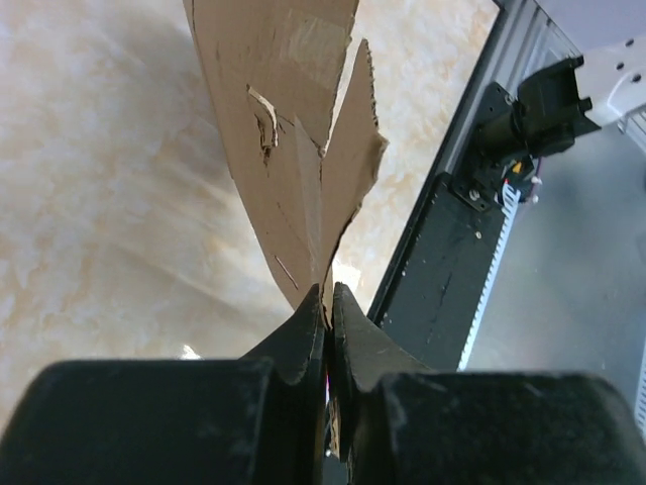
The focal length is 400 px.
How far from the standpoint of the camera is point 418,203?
1.580 ft

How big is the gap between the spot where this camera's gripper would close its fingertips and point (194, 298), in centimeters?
23.4

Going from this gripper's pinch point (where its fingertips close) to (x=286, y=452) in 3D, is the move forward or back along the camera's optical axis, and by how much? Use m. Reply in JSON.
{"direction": "back", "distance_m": 0.095}

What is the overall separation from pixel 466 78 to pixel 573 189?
25.2 cm

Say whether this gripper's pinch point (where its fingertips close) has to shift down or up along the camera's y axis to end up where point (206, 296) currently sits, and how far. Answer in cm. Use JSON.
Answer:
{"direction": "down", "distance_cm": 2.9}

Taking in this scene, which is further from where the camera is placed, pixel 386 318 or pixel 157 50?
pixel 386 318

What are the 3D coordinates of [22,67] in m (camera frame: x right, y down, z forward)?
(-0.247, -0.142, 0.315)

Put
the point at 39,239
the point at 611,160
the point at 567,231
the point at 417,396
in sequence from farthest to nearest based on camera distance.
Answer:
1. the point at 611,160
2. the point at 567,231
3. the point at 39,239
4. the point at 417,396

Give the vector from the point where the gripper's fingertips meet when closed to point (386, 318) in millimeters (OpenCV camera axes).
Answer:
(62, 63, 282)

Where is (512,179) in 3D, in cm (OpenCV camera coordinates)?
(25.9, -9.0, 55.2)

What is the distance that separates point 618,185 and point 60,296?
813mm

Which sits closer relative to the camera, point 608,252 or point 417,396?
point 417,396

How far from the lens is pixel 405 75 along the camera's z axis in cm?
49.9

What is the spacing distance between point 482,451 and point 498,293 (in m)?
0.527

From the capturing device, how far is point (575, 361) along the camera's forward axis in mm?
556

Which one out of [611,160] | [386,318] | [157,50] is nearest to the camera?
[157,50]

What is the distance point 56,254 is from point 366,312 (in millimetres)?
289

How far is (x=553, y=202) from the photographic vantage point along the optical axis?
59.0cm

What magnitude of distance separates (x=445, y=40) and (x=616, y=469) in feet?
2.004

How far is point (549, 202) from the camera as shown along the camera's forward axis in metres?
0.587

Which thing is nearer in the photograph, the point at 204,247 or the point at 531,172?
the point at 204,247

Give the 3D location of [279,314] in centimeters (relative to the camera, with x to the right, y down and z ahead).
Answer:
(-4.7, 6.9, 38.1)

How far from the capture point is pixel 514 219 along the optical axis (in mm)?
544

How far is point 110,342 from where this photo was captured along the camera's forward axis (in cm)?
31.5

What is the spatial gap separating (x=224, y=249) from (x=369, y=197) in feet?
0.573

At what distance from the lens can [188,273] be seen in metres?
0.349

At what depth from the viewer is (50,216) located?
1.014ft
